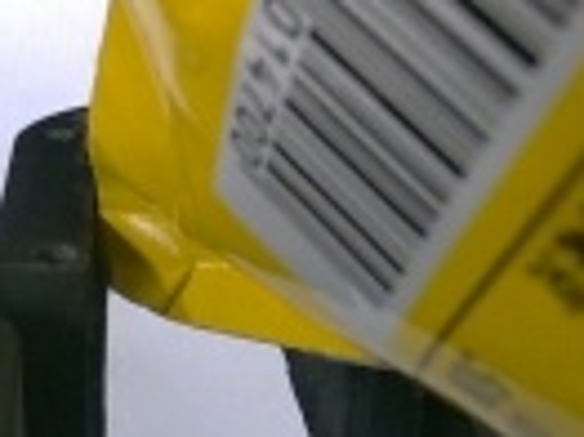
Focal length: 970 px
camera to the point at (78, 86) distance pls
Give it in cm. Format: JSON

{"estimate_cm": 30.0}

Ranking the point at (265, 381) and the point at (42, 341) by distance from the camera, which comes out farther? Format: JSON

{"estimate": "point at (265, 381)"}

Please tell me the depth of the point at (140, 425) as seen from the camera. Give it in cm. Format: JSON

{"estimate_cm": 23.2}

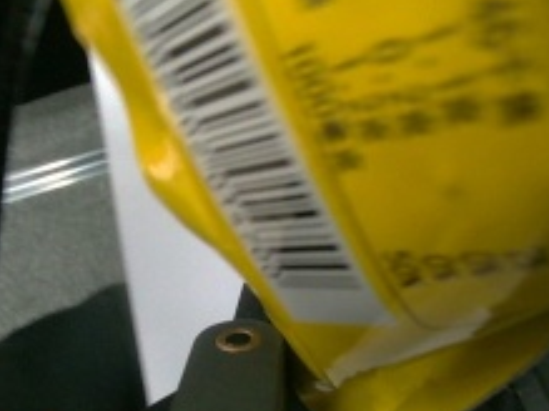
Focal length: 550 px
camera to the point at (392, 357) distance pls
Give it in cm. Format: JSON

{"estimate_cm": 6.1}

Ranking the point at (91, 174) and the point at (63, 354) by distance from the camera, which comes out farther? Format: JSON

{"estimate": "point at (91, 174)"}

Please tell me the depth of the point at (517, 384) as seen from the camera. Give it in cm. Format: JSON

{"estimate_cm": 6.6}

